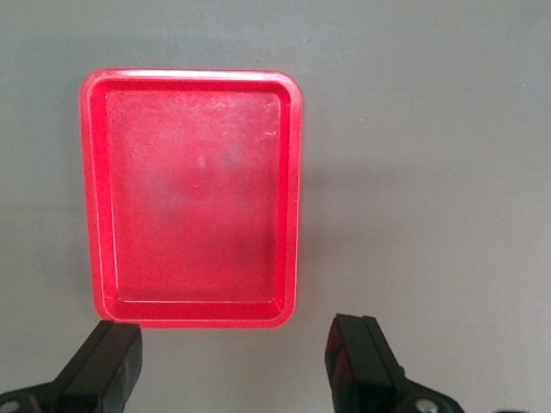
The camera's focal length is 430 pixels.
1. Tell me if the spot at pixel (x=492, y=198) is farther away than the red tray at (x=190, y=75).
yes
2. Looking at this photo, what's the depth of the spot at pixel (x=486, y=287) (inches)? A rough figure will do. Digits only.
24
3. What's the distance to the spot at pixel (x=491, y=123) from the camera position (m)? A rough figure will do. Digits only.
0.55
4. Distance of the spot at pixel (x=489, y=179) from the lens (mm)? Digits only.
572
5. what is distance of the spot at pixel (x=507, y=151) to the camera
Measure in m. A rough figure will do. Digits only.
0.56
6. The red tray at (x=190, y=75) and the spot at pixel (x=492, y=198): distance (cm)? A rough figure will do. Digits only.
43
